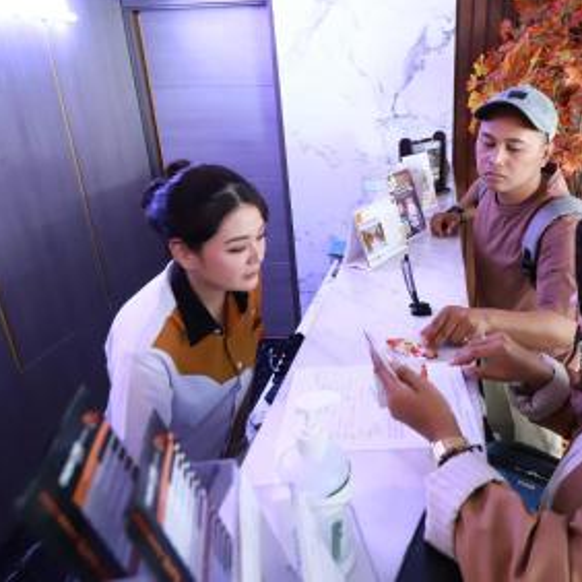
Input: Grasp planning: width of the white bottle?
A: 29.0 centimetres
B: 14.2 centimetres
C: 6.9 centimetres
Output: C
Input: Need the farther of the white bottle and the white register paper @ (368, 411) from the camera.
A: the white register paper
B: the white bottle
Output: A
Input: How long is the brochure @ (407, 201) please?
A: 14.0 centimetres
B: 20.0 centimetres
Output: B
